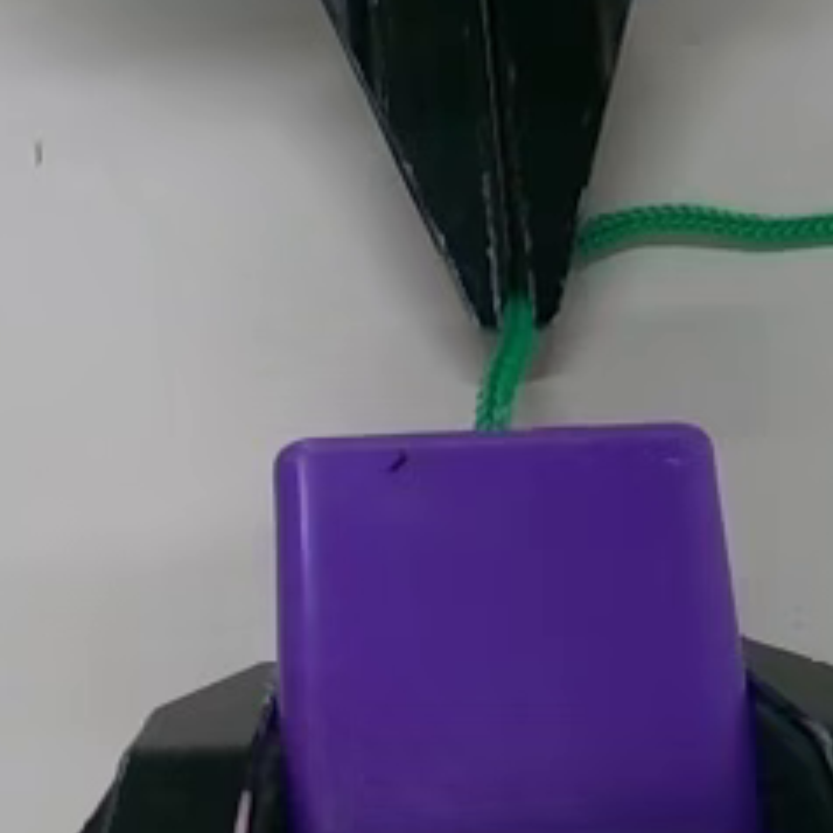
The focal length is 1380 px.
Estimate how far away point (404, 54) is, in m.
0.11
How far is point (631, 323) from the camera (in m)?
0.12
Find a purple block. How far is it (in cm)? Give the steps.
Position in the image: (509, 614)
Endpoints: (280, 705), (742, 685)
Apparent size = √((742 − 280)² + (705 − 685)²) = 462 px
True size ≈ 2.7 cm
Distance = focal length × true size ÷ apparent size = 1380 × 2.7 ÷ 462 = 8.1 cm
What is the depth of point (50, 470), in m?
0.12
